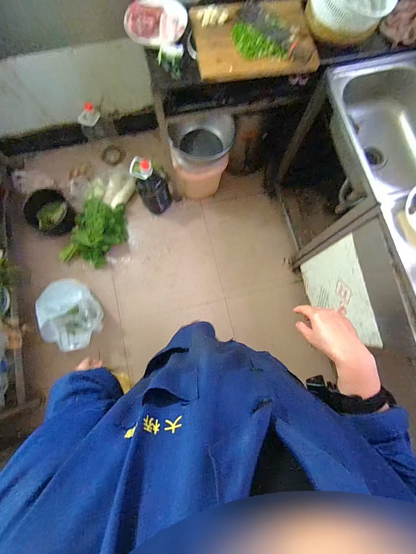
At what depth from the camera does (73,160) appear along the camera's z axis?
5.252 feet

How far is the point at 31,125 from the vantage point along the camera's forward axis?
1.440m

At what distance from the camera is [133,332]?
4.729ft

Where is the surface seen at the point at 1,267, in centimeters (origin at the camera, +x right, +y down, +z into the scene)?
(-105.0, -5.0, 126.6)

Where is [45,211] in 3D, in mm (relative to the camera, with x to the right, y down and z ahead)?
(-962, -386, 1474)

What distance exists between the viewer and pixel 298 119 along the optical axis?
1.165 m

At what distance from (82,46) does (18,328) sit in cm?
153.4

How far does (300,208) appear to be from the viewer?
4.904 feet

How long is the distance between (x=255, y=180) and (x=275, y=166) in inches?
5.18

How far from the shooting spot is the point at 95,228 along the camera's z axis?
1.427 meters

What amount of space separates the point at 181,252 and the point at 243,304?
490 mm

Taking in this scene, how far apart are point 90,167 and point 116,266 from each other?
0.721 m

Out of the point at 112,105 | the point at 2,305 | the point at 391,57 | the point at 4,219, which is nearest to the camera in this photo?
the point at 391,57

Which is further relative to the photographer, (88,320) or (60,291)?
(60,291)

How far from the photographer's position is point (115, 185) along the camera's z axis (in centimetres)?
151.6

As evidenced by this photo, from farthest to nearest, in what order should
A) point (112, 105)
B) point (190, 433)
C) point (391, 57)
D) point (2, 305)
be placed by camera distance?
point (112, 105) > point (2, 305) > point (391, 57) > point (190, 433)

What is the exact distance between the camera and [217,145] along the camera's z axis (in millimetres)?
1319

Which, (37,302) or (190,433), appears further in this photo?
(37,302)

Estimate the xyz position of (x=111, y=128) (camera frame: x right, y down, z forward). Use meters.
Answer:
(-0.594, -0.913, 1.528)

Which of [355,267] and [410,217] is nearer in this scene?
[410,217]

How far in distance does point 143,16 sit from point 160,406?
1109mm

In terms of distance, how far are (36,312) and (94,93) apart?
133.2 cm

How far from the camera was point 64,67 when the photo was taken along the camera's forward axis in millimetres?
1376
